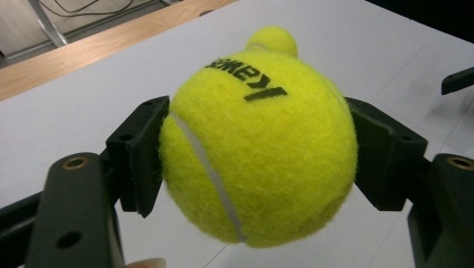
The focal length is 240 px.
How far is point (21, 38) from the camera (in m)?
1.45
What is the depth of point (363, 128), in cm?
9.3
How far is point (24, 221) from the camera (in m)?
0.07
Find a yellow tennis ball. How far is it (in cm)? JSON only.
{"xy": [272, 38], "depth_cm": 27.9}
